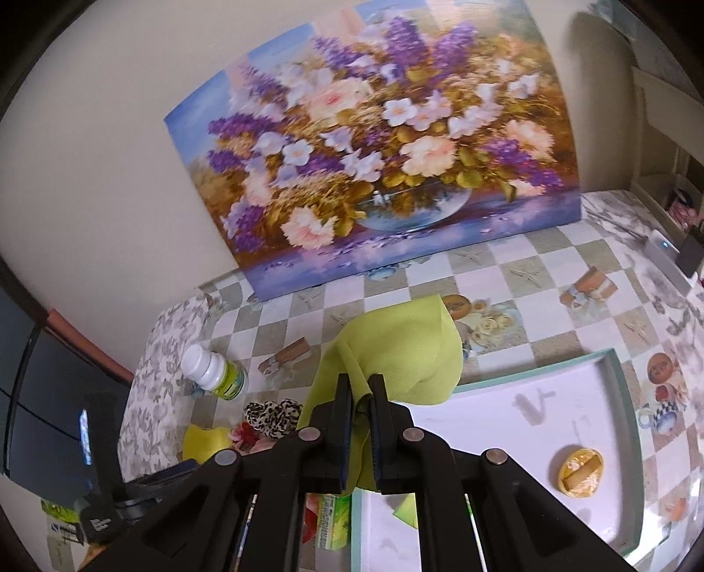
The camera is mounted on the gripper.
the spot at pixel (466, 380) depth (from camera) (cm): 27.5
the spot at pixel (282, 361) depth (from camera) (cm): 39.3
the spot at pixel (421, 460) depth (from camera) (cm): 6.5
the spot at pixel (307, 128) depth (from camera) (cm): 30.1
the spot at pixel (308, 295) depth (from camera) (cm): 45.2
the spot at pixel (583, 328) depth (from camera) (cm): 24.2
